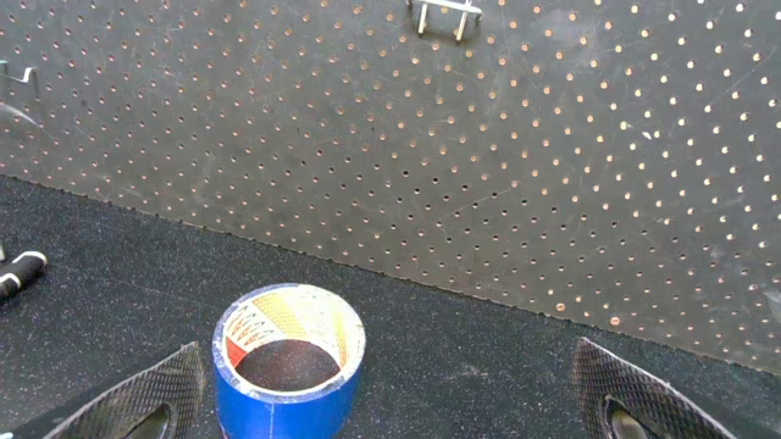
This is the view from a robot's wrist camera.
How far is it, along the gripper's heading, from the fingertips to the tape roll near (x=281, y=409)?
0.055 meters in the pointing direction.

Give me the in-plane correction for aiming the gripper at the tape roll.
Shift 0.054 meters left and 0.100 meters down.

